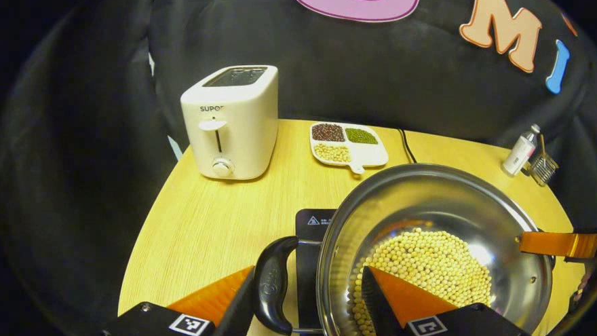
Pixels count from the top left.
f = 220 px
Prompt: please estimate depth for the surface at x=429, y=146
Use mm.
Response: I'd estimate 475 mm.

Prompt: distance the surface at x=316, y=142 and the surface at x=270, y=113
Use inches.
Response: About 4.9 in.

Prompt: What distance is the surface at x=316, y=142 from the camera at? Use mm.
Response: About 424 mm.

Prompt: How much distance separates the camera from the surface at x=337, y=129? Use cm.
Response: Estimated at 47.0 cm.

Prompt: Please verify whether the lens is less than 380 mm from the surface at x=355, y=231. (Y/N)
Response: Y

